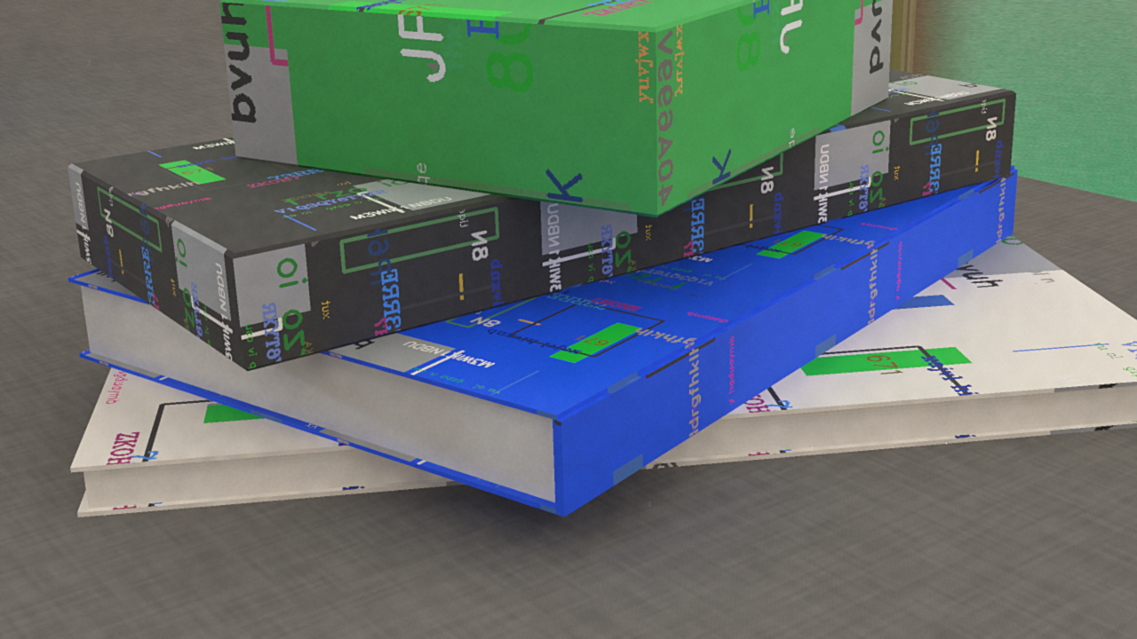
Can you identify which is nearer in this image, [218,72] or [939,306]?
[939,306]

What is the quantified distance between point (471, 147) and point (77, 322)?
154 millimetres

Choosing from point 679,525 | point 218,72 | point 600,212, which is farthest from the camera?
point 218,72

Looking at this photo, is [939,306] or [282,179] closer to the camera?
[282,179]

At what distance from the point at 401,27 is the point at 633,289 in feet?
0.244

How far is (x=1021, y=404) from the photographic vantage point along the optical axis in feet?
1.051

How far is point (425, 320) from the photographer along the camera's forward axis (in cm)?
30.6

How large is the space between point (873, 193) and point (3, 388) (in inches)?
8.66

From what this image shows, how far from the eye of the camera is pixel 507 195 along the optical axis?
310 millimetres

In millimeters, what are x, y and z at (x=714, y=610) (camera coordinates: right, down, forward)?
(25, 50, 258)

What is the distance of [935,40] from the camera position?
343.3 cm

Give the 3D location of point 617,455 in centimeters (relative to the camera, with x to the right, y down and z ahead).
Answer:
(0.9, 2.5, 27.9)

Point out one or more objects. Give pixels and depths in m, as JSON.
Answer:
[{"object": "box", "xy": [474, 252], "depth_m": 0.309}]

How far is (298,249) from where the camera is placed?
11.21 inches

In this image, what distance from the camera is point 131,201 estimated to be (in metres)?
0.318

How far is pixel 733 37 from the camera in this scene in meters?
0.307

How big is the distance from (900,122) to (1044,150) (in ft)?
10.523

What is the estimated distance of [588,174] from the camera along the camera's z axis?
29.7 cm
